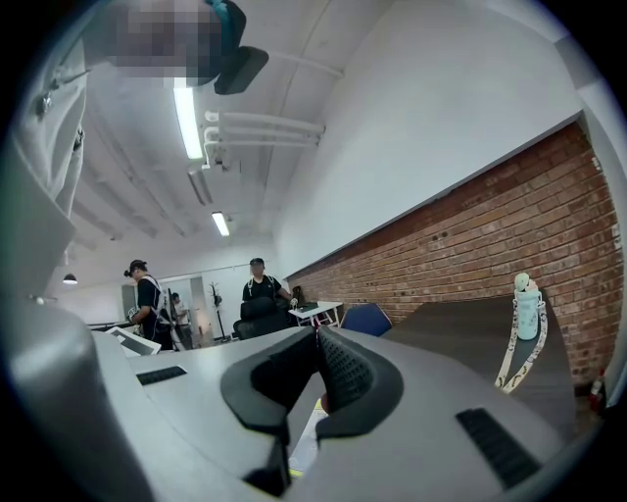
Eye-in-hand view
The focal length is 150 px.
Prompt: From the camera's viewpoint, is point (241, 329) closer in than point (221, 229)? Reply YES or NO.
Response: YES

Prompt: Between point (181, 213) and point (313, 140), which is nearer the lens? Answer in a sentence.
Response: Comparing point (313, 140) with point (181, 213), the nearer to the camera is point (313, 140).

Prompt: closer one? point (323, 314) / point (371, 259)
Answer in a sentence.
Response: Comparing how far point (323, 314) and point (371, 259) are from the camera, the nearer is point (371, 259).

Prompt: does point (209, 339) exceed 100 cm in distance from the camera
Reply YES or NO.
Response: YES

